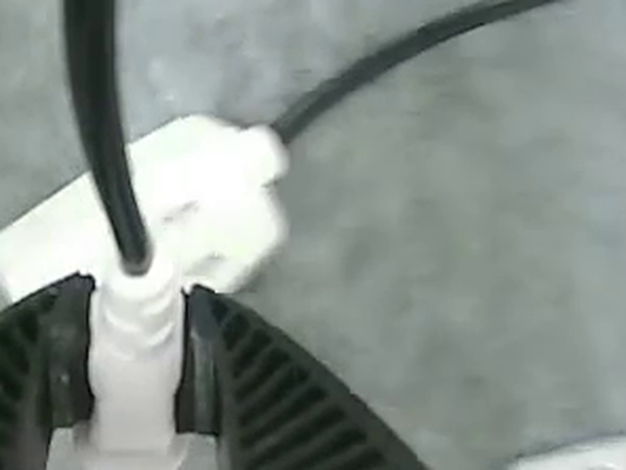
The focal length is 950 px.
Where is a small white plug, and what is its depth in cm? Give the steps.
Location: (135, 321)
Opposite edges: (90, 367), (181, 366)
Size in the image = √((181 − 90)² + (367 − 366)²) = 91 px
True size ≈ 1.2 cm
Depth = focal length × true size ÷ size in the image = 950 × 1.2 ÷ 91 = 12.5 cm
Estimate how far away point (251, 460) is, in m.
0.10
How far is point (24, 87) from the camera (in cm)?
17.6
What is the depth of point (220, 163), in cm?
17.1
